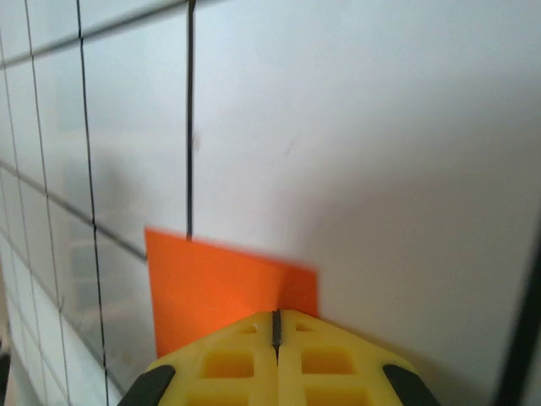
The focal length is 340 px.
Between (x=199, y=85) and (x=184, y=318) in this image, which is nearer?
(x=199, y=85)

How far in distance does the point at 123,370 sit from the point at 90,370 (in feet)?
0.242

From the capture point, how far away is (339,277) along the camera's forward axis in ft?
0.264

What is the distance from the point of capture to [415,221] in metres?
0.066

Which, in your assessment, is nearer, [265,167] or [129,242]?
[265,167]

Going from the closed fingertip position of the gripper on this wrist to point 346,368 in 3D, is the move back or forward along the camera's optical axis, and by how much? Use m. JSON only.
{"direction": "back", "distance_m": 0.023}

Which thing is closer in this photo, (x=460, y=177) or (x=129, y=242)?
(x=460, y=177)

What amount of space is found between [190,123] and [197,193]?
2.4cm

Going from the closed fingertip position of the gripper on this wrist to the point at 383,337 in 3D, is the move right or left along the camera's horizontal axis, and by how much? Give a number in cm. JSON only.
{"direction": "right", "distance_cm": 2.3}

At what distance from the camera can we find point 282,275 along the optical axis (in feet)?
0.307

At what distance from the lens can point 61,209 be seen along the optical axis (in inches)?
9.32

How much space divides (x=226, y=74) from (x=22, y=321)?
50.2 cm

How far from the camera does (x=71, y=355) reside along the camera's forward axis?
27.8cm

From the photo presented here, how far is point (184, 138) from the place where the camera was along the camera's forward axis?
0.384 feet

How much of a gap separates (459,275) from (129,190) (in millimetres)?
138

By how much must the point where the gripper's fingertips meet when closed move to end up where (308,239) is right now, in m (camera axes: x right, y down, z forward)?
(0.008, -0.026, -0.008)

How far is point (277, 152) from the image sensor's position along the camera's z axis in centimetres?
8.8

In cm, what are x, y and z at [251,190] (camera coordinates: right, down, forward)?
(-0.5, -0.5, 9.7)

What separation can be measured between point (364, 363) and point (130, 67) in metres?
0.138

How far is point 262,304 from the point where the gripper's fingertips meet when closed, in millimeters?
10

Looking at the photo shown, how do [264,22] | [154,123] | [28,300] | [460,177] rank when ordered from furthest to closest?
[28,300], [154,123], [264,22], [460,177]

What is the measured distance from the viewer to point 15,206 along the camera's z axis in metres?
0.358

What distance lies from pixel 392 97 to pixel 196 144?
2.69 inches

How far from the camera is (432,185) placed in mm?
63

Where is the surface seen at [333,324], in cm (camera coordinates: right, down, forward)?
(1.6, 3.0, 8.4)

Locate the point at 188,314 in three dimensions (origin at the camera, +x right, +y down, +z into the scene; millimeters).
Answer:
(-33, 43, 133)

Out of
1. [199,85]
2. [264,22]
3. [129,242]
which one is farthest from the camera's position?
[129,242]
